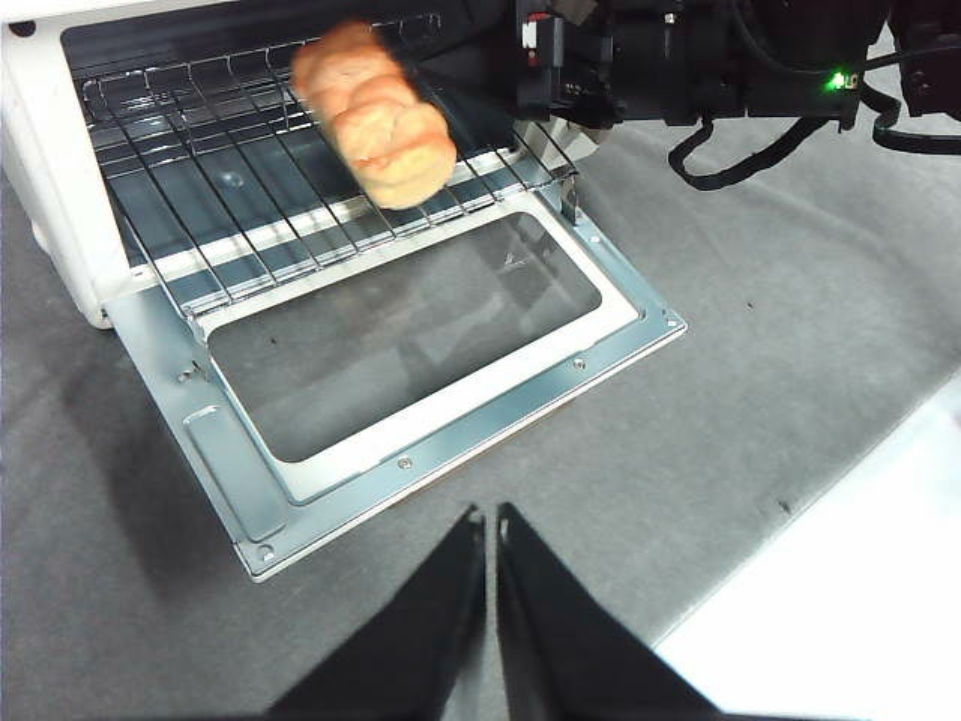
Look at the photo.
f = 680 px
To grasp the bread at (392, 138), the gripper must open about 5 cm.
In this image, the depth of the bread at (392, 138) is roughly 36 cm.
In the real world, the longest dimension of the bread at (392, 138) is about 10 cm.
